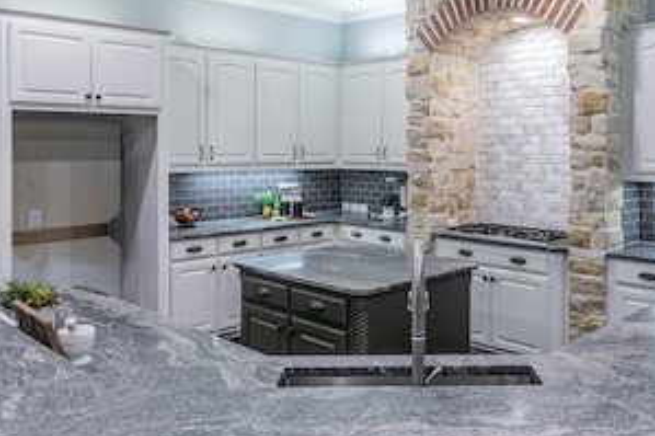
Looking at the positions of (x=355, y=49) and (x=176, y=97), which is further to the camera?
(x=355, y=49)

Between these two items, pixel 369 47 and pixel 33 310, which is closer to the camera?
pixel 33 310

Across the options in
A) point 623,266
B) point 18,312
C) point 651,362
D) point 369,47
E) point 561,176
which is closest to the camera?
point 651,362

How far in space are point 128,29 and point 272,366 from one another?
3.47 m

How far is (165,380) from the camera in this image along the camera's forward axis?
1.68 m

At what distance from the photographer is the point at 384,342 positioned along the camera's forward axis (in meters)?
3.27

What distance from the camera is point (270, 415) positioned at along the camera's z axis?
1.38 meters

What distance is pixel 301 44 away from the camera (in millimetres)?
6474

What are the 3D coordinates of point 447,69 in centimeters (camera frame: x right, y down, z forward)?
(96, -118, 505)

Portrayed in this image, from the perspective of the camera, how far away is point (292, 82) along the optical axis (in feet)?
19.6

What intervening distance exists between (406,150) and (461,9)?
129cm

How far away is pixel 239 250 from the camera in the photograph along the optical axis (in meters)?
5.55

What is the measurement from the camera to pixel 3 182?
420 cm

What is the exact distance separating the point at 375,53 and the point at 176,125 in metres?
2.18

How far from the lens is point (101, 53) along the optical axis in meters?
4.57

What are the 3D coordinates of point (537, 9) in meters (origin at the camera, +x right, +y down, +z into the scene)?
(1.43, -1.41, 4.24)

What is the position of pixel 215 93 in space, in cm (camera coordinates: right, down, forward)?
(-90, -105, 550)

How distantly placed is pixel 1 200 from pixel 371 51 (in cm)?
361

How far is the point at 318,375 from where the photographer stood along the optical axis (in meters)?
1.85

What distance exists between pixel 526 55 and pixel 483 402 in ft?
13.5

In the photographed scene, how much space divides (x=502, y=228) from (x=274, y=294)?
231cm

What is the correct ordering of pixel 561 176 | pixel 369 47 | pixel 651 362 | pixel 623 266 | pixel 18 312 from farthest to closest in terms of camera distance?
1. pixel 369 47
2. pixel 561 176
3. pixel 623 266
4. pixel 18 312
5. pixel 651 362

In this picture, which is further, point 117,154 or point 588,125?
point 117,154
